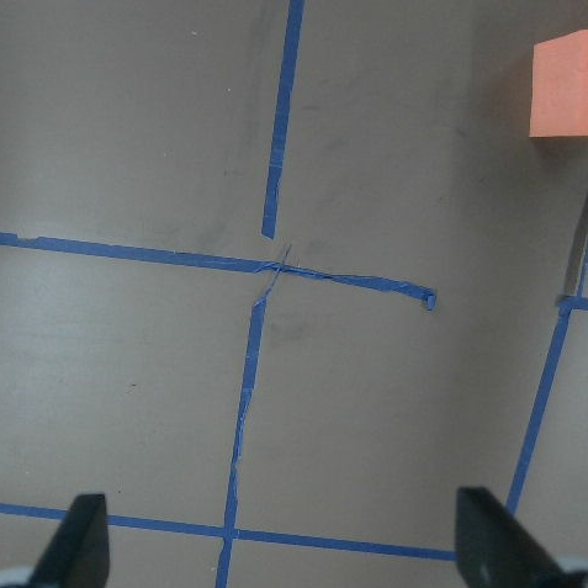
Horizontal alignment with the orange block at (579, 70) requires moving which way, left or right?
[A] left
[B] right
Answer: [B]
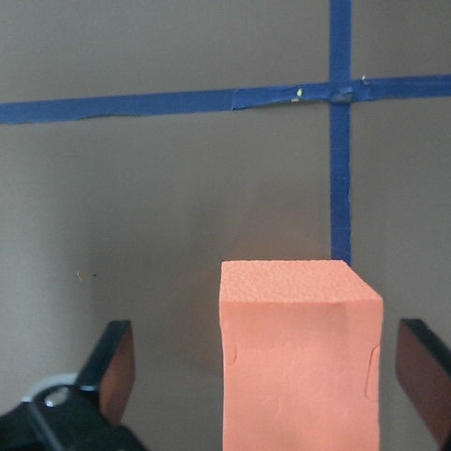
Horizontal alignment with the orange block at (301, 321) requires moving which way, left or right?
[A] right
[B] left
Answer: [A]
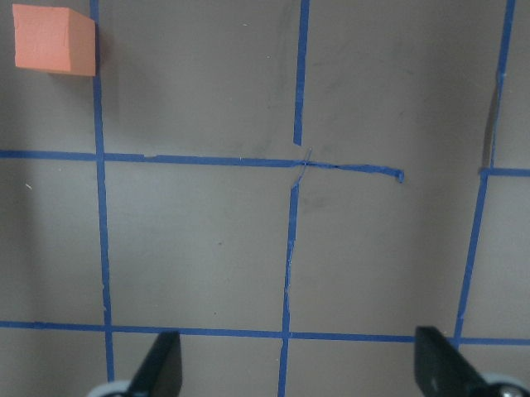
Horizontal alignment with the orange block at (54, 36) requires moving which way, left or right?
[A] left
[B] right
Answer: [A]
